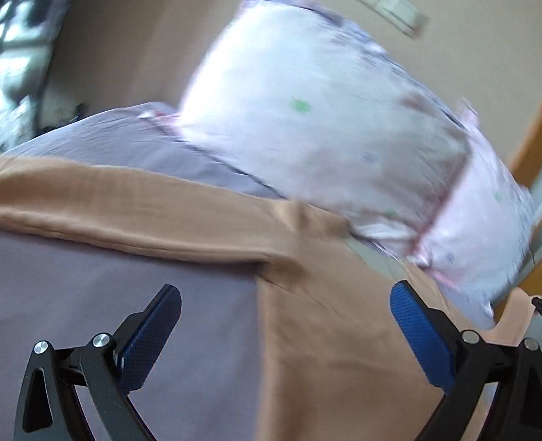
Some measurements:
<question>Work out whether pixel <452, 376> or pixel <472, 215> is the more distant one.</question>
<answer>Pixel <472, 215>.</answer>
<question>Work out whether pixel <189, 418> or pixel <335, 266> is the more distant one.</question>
<answer>Pixel <335, 266>.</answer>
<question>Work out whether pixel <397, 187> or pixel <124, 278> is the more distant one.</question>
<answer>Pixel <397, 187>.</answer>
